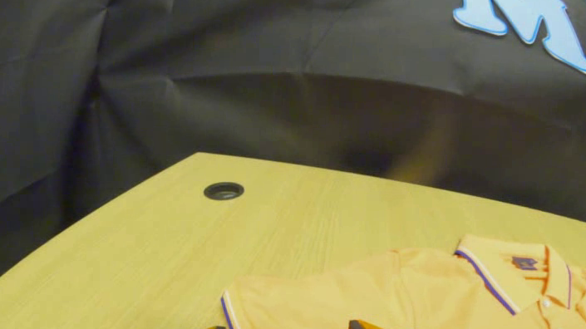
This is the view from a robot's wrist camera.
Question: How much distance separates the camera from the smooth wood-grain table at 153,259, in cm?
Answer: Approximately 20.1 cm.

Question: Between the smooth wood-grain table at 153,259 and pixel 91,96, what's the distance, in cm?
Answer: About 70.4 cm.

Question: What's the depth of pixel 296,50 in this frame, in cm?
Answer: It's about 44.9 cm away.

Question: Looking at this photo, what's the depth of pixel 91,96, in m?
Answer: The depth is 0.600 m.

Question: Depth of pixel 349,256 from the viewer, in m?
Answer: Somewhere near 0.227 m.

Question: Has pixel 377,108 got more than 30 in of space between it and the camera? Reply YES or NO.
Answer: NO

